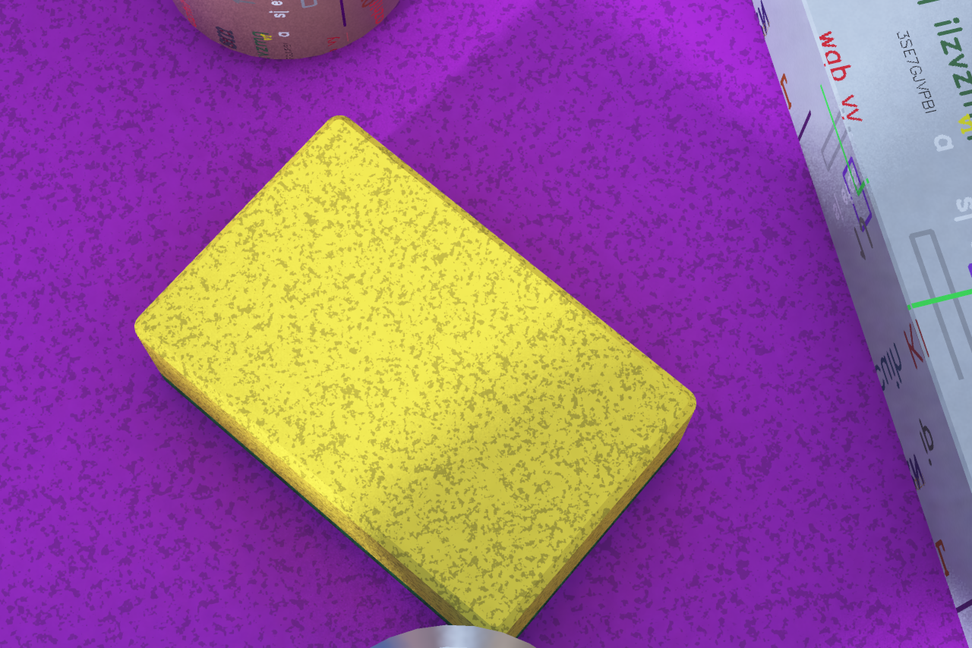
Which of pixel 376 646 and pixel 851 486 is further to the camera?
pixel 851 486

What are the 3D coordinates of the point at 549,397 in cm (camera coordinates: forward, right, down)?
(38.8, 1.4, 1.6)

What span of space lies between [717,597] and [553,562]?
0.184 feet

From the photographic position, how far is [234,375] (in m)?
0.389

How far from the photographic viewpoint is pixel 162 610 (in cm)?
41.2

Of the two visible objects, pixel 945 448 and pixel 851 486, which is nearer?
pixel 945 448

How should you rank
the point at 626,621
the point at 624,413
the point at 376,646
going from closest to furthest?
the point at 376,646 → the point at 624,413 → the point at 626,621

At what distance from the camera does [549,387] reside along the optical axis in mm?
388

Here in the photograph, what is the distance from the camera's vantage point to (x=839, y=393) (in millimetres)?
429

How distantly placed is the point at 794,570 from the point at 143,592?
0.154 m

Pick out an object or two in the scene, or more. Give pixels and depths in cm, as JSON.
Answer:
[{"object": "sponge", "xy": [416, 380], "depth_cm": 38.9}]

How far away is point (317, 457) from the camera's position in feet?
1.257

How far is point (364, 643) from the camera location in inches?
16.13

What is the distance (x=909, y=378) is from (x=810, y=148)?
0.224 ft

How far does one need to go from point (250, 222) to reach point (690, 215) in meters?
0.114

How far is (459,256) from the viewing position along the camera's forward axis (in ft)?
1.304

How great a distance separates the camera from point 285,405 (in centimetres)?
38.7

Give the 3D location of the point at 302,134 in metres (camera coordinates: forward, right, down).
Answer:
(0.449, -0.047, -0.048)
